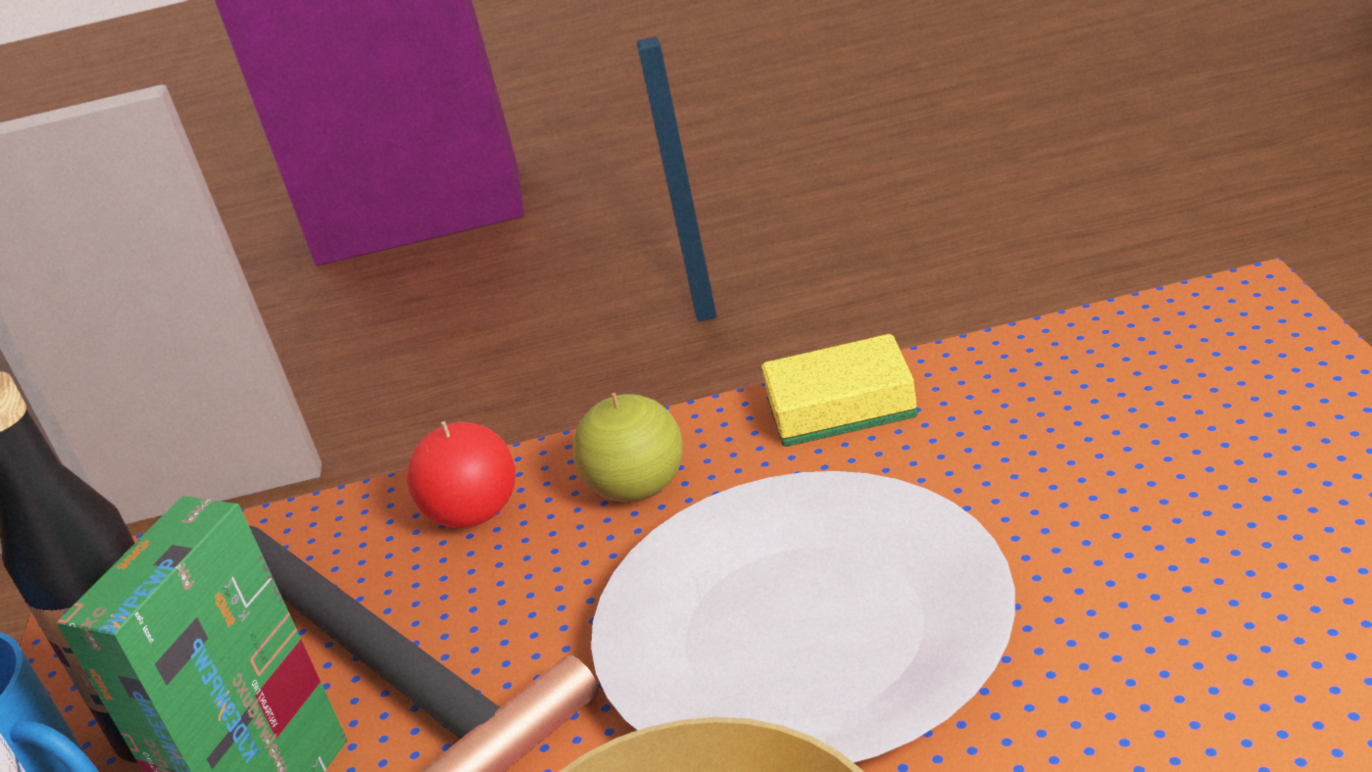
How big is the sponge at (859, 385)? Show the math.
Real size ≈ 8.9 cm
Opposite edges: (770, 405), (910, 374)
Size in the image = √((910 - 770)² + (405 - 374)²) = 143 px
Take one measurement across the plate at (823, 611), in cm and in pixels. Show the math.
Real size ≈ 22.3 cm
Opposite edges: (610, 580), (1008, 639)
Size in the image = √((1008 - 610)² + (639 - 580)²) = 402 px
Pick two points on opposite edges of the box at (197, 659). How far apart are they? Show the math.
Real size ≈ 9.7 cm
Opposite edges: (103, 703), (290, 617)
Size in the image = √((290 - 103)² + (703 - 617)²) = 206 px
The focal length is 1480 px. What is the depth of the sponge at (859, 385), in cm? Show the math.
Depth = focal length · real size / size in the image = 1480 · 8.9 / 143 = 92.1 cm
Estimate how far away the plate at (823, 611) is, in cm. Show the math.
Depth = focal length · real size / size in the image = 1480 · 22.3 / 402 = 82.1 cm
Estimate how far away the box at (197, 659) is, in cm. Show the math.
Depth = focal length · real size / size in the image = 1480 · 9.7 / 206 = 69.7 cm
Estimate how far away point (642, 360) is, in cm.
265.2
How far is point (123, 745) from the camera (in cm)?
80.3
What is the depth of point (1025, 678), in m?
0.74
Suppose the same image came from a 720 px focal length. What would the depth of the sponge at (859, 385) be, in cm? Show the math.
Depth = focal length · real size / size in the image = 720 · 8.9 / 143 = 44.8 cm
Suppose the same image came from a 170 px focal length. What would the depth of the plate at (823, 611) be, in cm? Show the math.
Depth = focal length · real size / size in the image = 170 · 22.3 / 402 = 9.4 cm
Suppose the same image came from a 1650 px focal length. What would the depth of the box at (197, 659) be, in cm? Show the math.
Depth = focal length · real size / size in the image = 1650 · 9.7 / 206 = 77.7 cm
